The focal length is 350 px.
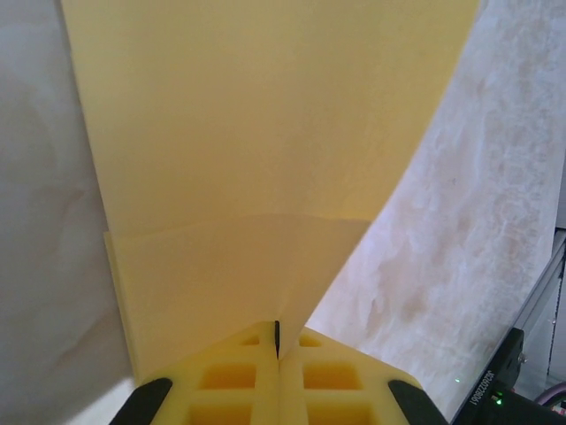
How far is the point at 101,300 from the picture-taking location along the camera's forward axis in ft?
0.273

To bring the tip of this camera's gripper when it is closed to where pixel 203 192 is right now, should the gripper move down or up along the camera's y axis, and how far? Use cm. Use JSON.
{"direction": "up", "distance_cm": 4.1}

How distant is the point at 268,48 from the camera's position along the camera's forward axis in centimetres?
10.4

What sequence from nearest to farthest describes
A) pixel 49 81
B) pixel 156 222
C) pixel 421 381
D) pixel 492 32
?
pixel 49 81, pixel 156 222, pixel 492 32, pixel 421 381

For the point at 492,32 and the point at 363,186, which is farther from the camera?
the point at 492,32

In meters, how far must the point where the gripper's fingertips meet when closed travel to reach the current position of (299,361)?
0.024

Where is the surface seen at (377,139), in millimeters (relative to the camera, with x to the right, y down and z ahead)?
(42, -32, 145)

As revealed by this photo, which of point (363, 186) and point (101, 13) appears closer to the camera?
point (101, 13)

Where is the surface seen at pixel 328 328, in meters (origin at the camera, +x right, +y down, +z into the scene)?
(0.022, 0.047, 0.147)

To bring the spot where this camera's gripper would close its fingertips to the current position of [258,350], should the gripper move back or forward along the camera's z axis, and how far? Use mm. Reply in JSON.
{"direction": "back", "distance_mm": 19}

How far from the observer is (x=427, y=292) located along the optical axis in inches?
8.18

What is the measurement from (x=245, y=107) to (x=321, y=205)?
47mm

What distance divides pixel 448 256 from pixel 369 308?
8.6cm

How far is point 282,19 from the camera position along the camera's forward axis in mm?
105

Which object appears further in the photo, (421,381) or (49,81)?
(421,381)

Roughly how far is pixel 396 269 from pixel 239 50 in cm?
12.9

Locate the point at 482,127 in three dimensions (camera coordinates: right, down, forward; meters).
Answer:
(0.130, -0.055, 0.218)

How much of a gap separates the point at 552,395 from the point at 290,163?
2.276ft

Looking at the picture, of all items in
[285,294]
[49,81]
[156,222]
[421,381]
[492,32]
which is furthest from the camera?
[421,381]

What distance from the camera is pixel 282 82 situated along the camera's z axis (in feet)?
0.360

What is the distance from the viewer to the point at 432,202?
19.1 cm

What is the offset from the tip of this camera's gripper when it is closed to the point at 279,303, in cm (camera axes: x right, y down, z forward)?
(0.0, -0.3, 3.1)

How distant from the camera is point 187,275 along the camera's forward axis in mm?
99

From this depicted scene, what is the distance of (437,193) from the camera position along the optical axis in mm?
192

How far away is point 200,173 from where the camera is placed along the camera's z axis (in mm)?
96

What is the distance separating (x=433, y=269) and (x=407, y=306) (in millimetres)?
32

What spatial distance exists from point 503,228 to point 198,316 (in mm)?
280
